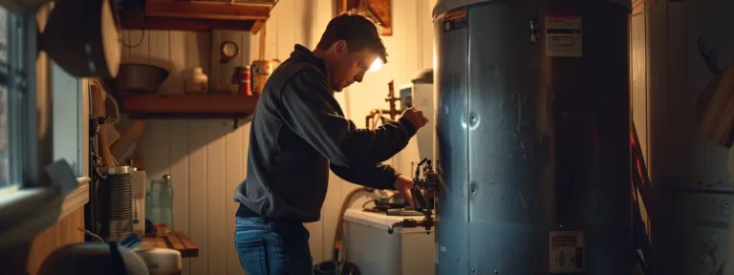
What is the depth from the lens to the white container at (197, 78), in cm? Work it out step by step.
Opposite edges: (196, 67), (196, 93)
Actual span across the view: about 12.9 cm
Apparent span = 93 - 67 = 26 px
Focal length: about 650 px
Distance = focal length * actual span / apparent span = 650 * 12.9 / 26 = 322.5 cm
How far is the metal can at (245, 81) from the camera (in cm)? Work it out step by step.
Opposite edges: (243, 66), (245, 95)
Actual span across the view: about 14.4 cm
Apparent span = sqrt((245 - 243)^2 + (95 - 66)^2) = 29 px
Distance = focal length * actual span / apparent span = 650 * 14.4 / 29 = 322.8 cm
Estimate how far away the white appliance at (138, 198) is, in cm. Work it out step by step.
Opposite edges: (138, 170), (140, 235)
Actual span across the view: about 29.7 cm
Apparent span = sqrt((140 - 138)^2 + (235 - 170)^2) = 65 px
Distance = focal length * actual span / apparent span = 650 * 29.7 / 65 = 297.0 cm
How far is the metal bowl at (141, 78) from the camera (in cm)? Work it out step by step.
Opposite edges: (114, 78), (166, 78)
Actual span across the view: about 24.1 cm
Apparent span = 166 - 114 = 52 px
Distance = focal length * actual span / apparent span = 650 * 24.1 / 52 = 301.3 cm
